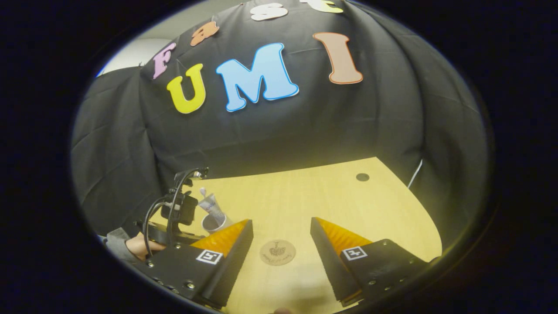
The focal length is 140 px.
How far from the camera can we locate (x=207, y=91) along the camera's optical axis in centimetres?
58.7

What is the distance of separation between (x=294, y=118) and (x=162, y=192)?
111.3cm

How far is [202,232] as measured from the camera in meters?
0.375

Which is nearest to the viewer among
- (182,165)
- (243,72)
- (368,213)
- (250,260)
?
(250,260)

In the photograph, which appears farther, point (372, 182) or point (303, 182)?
point (303, 182)

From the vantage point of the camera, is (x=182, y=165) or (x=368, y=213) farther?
(x=182, y=165)

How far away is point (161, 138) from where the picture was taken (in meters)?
0.743

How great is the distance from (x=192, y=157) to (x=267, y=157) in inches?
19.58

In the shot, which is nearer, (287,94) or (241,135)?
(287,94)

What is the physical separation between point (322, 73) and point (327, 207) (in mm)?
557

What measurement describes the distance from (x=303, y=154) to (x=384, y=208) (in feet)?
1.402

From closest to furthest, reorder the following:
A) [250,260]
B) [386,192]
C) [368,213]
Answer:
[250,260]
[368,213]
[386,192]

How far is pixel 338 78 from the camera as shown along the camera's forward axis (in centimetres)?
42.9

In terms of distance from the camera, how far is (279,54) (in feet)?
1.409

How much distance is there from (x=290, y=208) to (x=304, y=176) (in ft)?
0.640

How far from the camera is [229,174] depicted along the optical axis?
778 millimetres

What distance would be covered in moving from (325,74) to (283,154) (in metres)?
0.445

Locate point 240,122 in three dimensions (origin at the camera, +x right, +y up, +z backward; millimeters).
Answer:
(-182, 205, -628)

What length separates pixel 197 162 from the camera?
2.560 ft

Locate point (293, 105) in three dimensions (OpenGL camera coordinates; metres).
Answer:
(0.056, 0.255, -0.533)

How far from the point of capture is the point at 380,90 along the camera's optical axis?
400mm

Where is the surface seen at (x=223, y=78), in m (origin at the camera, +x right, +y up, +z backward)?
(-0.272, 0.458, -0.539)

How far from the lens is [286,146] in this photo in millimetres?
628
